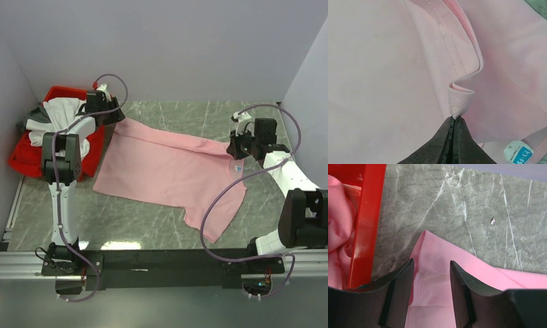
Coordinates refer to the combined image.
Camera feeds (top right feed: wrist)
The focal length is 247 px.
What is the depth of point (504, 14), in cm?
25.4
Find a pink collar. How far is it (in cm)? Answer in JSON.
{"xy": [458, 101], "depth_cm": 15.4}
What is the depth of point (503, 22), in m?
0.255
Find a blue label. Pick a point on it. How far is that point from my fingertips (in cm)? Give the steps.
Where the fingertips would meet: at (455, 123), depth ≈ 14.9 cm
Blue label: at (518, 153), depth ≈ 25.1 cm
Ahead = object depth - fingertip depth = 25.1 - 14.9 = 10.2 cm
Right of the fingertips ≈ 6.1 cm
Down from the fingertips ≈ 4.4 cm
Total distance = sqrt(ahead^2 + right^2 + down^2) = sqrt(10.2^2 + 6.1^2 + 4.4^2) = 12.7 cm
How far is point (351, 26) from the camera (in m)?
0.276
